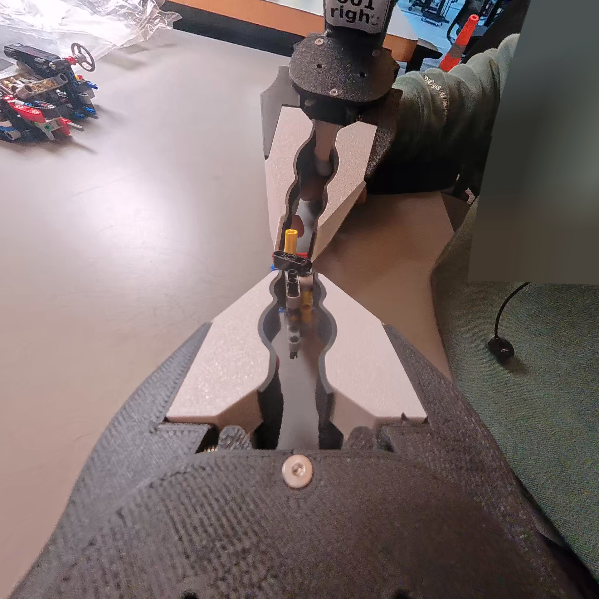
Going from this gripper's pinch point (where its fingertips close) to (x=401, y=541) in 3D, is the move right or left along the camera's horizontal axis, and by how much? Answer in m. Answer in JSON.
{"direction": "right", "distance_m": 0.017}

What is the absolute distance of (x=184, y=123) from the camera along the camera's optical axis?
316 mm

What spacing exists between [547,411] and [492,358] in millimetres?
39

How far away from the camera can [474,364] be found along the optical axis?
7.06 inches

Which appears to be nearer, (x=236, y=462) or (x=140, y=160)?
(x=236, y=462)

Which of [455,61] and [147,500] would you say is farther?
[455,61]

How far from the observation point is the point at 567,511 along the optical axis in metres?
0.12

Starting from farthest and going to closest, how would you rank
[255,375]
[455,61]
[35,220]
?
1. [455,61]
2. [35,220]
3. [255,375]

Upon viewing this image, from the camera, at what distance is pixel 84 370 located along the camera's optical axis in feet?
0.50

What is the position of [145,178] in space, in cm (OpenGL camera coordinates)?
(-15.4, 12.2, -25.2)

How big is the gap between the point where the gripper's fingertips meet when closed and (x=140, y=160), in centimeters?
24.1

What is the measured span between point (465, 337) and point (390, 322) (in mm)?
54

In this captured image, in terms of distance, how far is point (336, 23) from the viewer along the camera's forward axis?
6.71 inches

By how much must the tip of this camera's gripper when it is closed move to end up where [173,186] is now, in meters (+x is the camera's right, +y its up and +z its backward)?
(-0.126, 0.099, -0.100)

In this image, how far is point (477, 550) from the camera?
0.134 feet

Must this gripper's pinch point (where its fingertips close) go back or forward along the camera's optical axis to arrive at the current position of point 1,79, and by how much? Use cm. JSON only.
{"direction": "forward", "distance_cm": 9.0}

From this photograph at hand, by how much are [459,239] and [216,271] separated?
21.7cm

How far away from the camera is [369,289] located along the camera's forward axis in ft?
0.74

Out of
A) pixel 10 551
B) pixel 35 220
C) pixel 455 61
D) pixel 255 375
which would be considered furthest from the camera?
pixel 455 61

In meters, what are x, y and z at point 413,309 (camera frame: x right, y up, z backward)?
(0.100, -0.009, -0.220)

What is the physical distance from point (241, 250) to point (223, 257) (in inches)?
0.69

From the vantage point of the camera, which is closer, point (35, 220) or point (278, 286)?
point (278, 286)

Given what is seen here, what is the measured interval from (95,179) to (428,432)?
324 millimetres

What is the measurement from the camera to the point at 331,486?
48mm

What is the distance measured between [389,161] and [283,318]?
0.785ft

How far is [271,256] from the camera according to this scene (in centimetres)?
22.6

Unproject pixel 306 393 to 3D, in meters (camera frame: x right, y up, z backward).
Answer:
(0.005, -0.063, -0.168)
